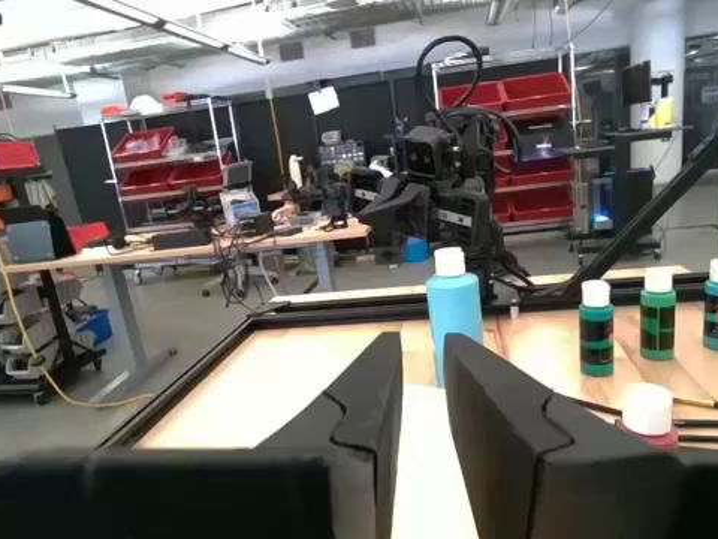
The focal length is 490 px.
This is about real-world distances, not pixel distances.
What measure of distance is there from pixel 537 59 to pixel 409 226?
4585 mm

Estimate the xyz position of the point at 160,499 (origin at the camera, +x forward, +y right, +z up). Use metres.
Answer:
(0.036, -0.015, -0.017)

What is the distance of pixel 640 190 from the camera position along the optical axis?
3560 millimetres

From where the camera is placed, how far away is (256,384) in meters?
0.61

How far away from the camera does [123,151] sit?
4776 mm

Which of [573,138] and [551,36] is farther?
[551,36]

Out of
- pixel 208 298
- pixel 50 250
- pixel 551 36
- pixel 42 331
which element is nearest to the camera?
pixel 50 250

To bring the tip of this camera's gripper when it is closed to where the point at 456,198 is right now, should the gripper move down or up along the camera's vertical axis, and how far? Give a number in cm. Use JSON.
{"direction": "up", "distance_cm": 9.5}

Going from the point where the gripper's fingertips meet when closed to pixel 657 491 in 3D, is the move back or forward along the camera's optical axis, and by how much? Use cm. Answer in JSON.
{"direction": "back", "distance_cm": 7.4}

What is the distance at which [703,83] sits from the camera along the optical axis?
4.17m

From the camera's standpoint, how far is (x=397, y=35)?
4.83m

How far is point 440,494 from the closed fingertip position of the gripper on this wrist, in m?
0.24

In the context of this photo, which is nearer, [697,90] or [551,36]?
[697,90]

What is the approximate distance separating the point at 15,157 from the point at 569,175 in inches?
152.62

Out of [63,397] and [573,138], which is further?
[573,138]

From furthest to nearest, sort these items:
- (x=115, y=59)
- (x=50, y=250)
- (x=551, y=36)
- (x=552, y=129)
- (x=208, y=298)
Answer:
(x=115, y=59), (x=551, y=36), (x=208, y=298), (x=552, y=129), (x=50, y=250)

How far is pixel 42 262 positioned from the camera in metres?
2.35

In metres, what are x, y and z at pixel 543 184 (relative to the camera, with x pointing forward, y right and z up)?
(4.112, 1.597, 0.729)

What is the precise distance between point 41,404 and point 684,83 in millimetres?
5414

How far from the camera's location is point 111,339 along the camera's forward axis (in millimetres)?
3311

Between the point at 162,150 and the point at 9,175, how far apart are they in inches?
90.96

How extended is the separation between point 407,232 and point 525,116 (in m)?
3.92

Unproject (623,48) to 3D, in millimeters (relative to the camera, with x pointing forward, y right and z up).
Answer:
(4298, 2411, 2013)

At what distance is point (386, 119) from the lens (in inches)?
186.22

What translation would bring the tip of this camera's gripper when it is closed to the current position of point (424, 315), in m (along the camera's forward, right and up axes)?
(0.635, 0.086, -0.050)

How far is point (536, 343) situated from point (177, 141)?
4748mm

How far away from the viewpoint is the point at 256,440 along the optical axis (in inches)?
18.91
